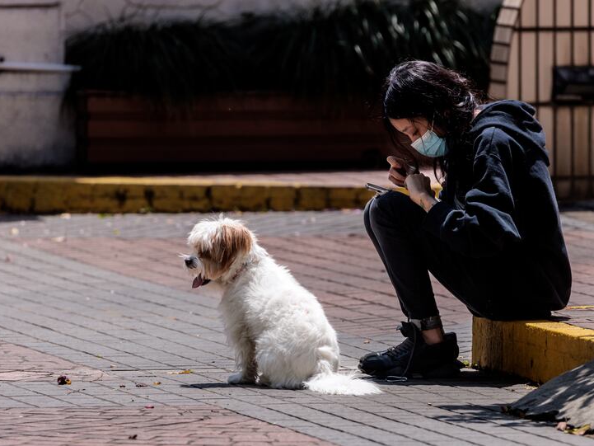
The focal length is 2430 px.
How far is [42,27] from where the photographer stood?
24.8 meters

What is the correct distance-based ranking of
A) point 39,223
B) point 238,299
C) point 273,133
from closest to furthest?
point 238,299
point 39,223
point 273,133

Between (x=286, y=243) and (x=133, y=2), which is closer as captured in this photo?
(x=286, y=243)

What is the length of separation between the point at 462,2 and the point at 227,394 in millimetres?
16487

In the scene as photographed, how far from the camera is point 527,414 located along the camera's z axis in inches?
361

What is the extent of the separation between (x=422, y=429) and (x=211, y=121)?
16.3 metres

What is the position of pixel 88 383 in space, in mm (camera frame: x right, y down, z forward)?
(-906, 699, 10577)

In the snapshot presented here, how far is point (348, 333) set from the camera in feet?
42.4

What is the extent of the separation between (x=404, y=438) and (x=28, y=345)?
4210mm

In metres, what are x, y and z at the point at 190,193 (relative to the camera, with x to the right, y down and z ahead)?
(-0.96, -0.27, 21.87)

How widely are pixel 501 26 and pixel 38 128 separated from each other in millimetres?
6039

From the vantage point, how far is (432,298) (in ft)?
35.2

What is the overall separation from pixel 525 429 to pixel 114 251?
955 centimetres

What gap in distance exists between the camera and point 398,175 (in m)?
10.5

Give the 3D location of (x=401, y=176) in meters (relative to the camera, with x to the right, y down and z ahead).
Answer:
(0.45, -0.20, 10.54)

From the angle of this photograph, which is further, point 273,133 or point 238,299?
point 273,133

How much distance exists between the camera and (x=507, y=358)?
10.7 meters

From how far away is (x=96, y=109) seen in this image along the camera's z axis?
2451 centimetres

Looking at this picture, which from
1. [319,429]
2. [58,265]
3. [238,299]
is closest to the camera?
[319,429]

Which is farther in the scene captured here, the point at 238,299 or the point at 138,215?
the point at 138,215

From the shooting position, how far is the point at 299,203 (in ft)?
71.5

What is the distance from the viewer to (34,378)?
10827 millimetres

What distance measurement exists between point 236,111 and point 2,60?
8.04 ft
